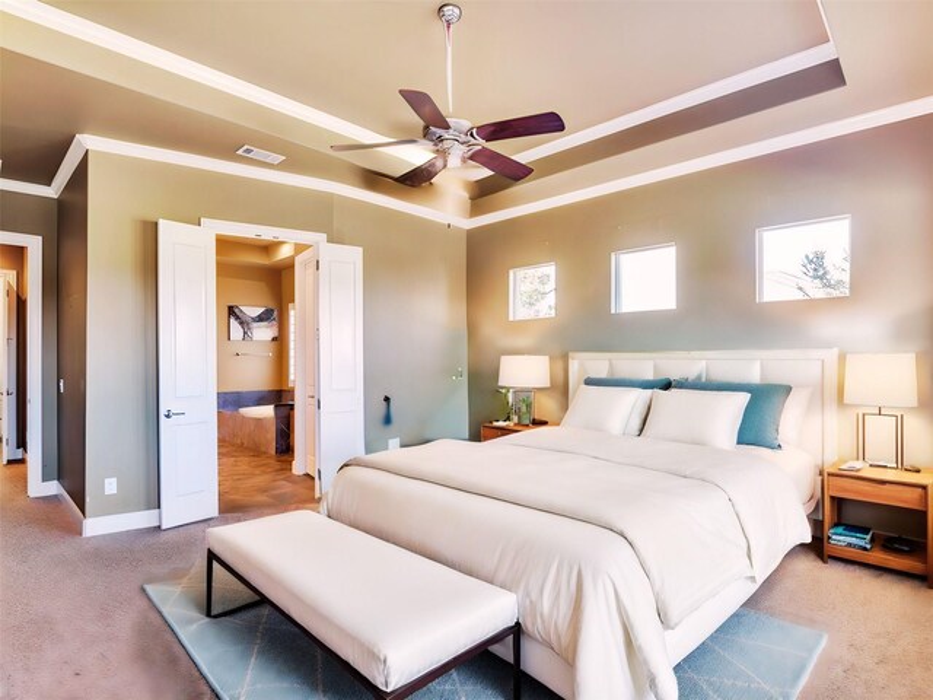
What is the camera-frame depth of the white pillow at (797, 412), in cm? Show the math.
Edges: (801, 387), (786, 446)
Real span across the line of sight ≈ 41.7 cm
Span in pixels = sqrt((801 - 786)^2 + (446 - 387)^2) = 61 px
Focal length ≈ 520 px
Distance from the camera = focal length * real span / span in pixels = 520 * 41.7 / 61 = 355.5 cm
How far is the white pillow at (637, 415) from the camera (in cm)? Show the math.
Edges: (647, 389), (631, 436)
Real span across the line of sight ≈ 37.0 cm
Span in pixels = sqrt((647 - 631)^2 + (436 - 389)^2) = 50 px
Distance from the camera = focal length * real span / span in pixels = 520 * 37.0 / 50 = 384.8 cm
